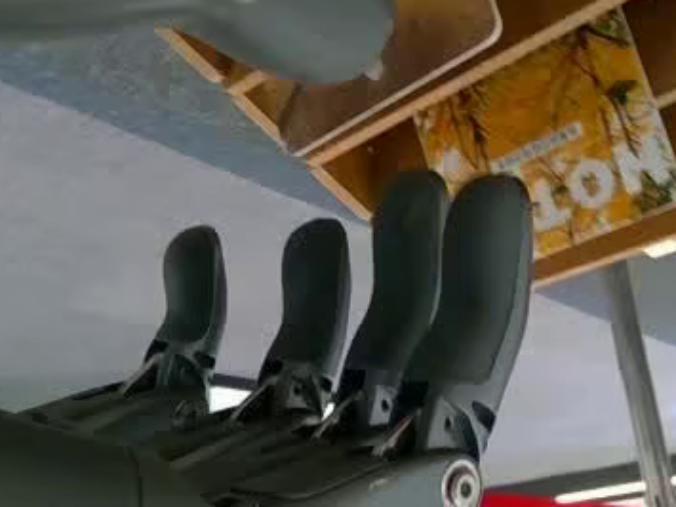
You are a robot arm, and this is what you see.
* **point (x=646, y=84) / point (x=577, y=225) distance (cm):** 2.8
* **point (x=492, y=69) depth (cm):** 14.8
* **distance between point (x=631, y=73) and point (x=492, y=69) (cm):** 2.5
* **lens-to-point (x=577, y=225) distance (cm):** 15.3
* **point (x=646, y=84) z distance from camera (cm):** 14.4
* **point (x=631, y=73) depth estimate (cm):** 14.6
